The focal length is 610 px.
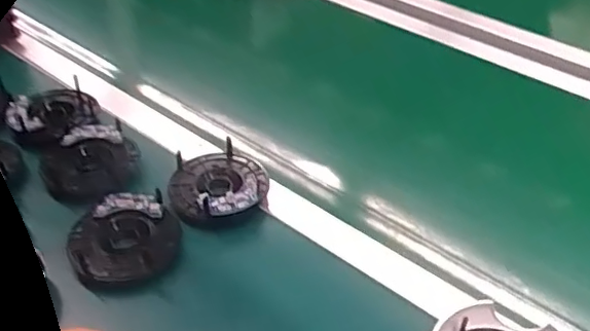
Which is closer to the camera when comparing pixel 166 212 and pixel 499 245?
pixel 166 212

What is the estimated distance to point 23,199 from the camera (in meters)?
0.62

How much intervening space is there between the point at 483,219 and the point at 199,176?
21.27 inches

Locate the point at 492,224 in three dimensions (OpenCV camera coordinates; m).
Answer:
(0.318, 0.095, 0.986)

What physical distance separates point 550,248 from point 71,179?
27.40 inches

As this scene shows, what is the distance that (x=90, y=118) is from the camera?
0.73 meters

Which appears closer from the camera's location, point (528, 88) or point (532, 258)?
point (528, 88)

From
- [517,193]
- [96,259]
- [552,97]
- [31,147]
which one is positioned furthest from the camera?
[517,193]

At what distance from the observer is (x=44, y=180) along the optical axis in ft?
2.11

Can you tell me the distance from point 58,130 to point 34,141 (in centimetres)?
2.9

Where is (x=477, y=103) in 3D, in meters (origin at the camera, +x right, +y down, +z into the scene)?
(0.273, -0.093, 0.918)

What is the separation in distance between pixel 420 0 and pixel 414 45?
0.281 ft

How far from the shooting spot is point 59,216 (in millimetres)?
616

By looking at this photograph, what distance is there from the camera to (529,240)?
0.95 m

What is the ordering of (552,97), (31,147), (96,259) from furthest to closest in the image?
(552,97)
(31,147)
(96,259)

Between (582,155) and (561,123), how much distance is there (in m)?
0.05

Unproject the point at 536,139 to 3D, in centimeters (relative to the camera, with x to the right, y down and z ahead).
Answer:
(34.8, -3.8, 88.5)

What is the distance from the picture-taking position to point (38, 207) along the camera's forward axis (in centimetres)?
62.2

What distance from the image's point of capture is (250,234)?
0.60m

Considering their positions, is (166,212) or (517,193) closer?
(166,212)

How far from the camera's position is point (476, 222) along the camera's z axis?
1.01m

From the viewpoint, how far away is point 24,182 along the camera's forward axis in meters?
0.64

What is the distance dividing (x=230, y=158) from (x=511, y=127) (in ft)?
1.52
